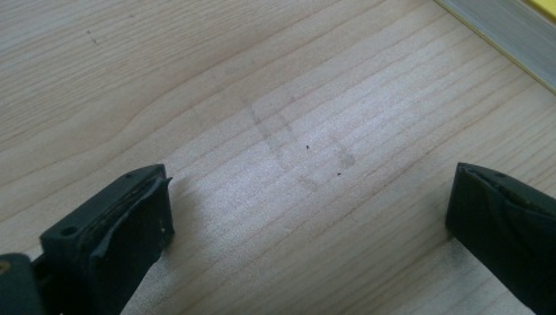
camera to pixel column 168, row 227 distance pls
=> 9 cm
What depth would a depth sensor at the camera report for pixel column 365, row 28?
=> 12 cm
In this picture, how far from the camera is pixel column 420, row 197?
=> 10 cm
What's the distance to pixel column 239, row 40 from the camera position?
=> 12 cm
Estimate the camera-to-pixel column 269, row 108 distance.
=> 11 cm
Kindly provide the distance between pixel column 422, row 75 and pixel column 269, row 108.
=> 6 cm
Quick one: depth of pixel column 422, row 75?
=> 11 cm
